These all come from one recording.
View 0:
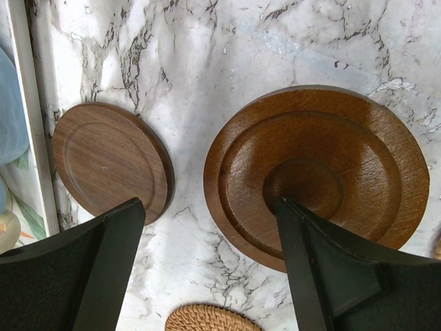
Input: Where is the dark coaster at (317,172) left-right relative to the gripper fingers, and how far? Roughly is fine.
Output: 2 inches to the right
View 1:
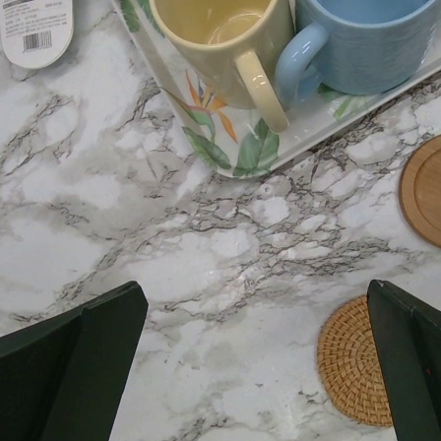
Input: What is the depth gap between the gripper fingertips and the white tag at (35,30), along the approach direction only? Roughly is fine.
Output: 11 inches
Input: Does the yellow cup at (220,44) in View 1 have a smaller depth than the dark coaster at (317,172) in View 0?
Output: no
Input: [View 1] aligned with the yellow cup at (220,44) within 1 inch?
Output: no
